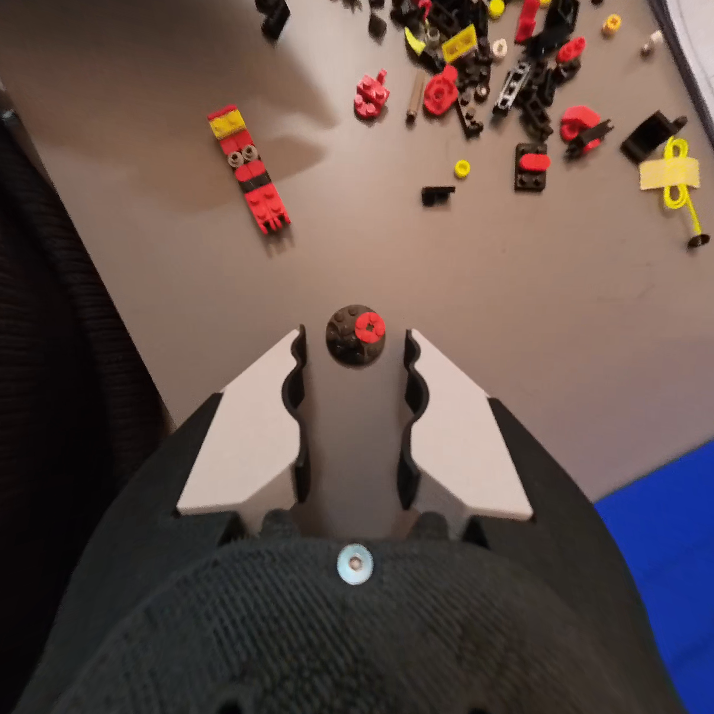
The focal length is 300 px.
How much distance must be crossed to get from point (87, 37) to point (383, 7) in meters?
0.158

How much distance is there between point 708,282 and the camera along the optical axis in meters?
0.171

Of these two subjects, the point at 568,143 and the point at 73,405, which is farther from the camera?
the point at 568,143

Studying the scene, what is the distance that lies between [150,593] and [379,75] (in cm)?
21.8

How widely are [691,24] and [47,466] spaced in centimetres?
39.2

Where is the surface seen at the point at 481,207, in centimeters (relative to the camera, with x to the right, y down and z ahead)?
(6.9, -8.3, 16.7)

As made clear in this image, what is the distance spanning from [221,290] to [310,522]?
0.442 feet

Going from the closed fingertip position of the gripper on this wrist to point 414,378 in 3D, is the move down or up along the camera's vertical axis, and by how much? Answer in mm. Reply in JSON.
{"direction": "down", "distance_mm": 22}

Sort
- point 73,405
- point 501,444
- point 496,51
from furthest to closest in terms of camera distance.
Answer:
point 496,51
point 73,405
point 501,444

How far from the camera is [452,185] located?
166 millimetres

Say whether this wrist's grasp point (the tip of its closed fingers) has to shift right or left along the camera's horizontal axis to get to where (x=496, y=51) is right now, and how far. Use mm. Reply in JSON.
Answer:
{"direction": "right", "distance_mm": 76}

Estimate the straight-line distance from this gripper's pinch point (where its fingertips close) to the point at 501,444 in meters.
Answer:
0.093

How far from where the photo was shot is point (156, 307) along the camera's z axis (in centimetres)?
16.0

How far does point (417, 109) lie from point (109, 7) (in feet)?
0.558

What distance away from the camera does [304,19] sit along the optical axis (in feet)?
0.531

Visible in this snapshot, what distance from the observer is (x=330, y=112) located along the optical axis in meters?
0.163

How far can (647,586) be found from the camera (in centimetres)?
11.3

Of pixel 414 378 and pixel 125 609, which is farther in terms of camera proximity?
pixel 414 378

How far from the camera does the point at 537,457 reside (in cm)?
7.3

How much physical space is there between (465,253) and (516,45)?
0.390 feet

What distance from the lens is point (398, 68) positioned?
0.164 m

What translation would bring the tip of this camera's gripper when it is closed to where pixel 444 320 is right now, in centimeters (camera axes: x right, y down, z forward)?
(4.9, -0.6, 1.4)

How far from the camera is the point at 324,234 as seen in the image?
16.3cm

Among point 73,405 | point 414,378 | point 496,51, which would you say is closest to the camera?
point 414,378

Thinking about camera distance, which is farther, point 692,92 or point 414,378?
point 692,92

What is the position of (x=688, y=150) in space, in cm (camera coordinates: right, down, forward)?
(18.8, -11.8, 17.0)

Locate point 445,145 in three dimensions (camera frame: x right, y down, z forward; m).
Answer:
(0.049, -0.117, 0.166)
